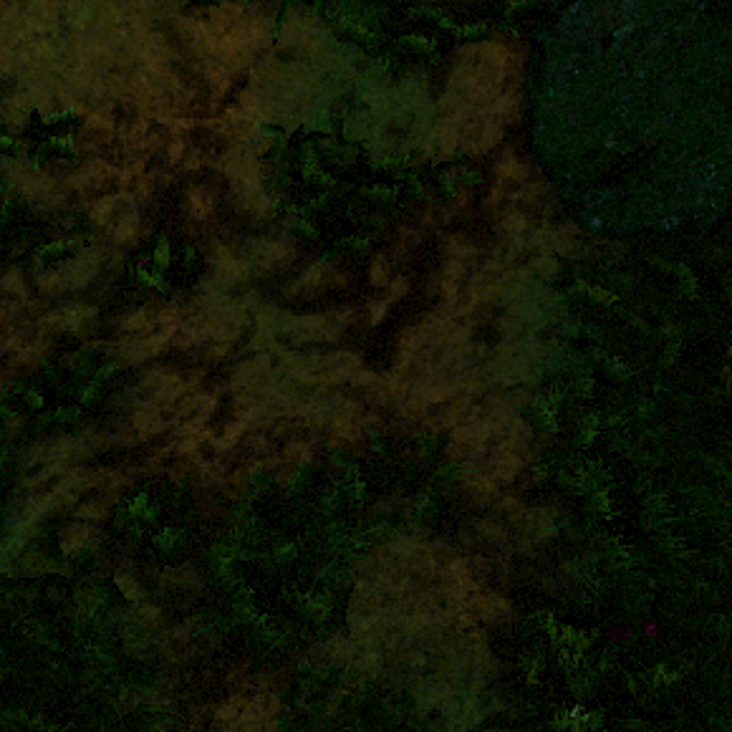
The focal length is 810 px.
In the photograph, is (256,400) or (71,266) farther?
(71,266)

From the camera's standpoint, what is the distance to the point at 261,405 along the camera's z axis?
538 cm

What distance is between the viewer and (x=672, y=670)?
12.9ft

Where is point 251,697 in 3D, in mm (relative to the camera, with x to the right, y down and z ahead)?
(-539, 1478, 3824)

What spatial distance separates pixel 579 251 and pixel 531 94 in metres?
1.40

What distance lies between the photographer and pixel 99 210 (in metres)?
6.41

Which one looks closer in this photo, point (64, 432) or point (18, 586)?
point (18, 586)

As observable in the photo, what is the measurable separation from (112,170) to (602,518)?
456 cm

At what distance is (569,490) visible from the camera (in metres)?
4.70

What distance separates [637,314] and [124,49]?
450 cm

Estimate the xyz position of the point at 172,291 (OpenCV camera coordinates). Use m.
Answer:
(-1.53, -0.60, 6.20)

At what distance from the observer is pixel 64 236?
20.8 feet

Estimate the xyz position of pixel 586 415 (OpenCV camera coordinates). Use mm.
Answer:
(1328, 268, 5141)

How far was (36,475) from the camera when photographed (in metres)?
4.91

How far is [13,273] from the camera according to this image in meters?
6.19

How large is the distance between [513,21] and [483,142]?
1081 millimetres

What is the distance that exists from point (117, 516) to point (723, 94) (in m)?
4.93

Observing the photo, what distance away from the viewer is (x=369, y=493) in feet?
15.6

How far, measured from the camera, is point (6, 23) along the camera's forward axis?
6.16 metres

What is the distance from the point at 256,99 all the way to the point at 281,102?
0.22 metres

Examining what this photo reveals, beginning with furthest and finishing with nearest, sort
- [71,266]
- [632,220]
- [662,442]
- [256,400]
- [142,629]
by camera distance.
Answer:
[71,266] → [632,220] → [256,400] → [662,442] → [142,629]

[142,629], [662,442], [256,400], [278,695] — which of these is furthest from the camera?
[256,400]

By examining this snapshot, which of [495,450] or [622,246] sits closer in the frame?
[495,450]
